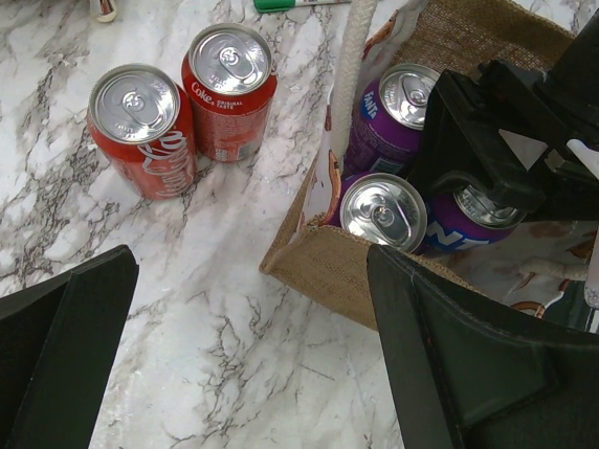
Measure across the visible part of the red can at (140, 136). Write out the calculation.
Physical span ≈ 6.6 cm
Opposite edges: (112, 165), (184, 92)
Span in pixels = √((184 − 112)² + (165 − 92)²) = 103 px
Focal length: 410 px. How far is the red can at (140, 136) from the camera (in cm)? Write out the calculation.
Depth = focal length × physical span ÷ span in pixels = 410 × 6.6 ÷ 103 = 26.3 cm
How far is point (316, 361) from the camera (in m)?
0.333
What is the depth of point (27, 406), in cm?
8.2
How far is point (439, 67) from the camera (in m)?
0.342
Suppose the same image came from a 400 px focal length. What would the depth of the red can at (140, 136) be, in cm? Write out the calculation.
Depth = focal length × physical span ÷ span in pixels = 400 × 6.6 ÷ 103 = 25.6 cm
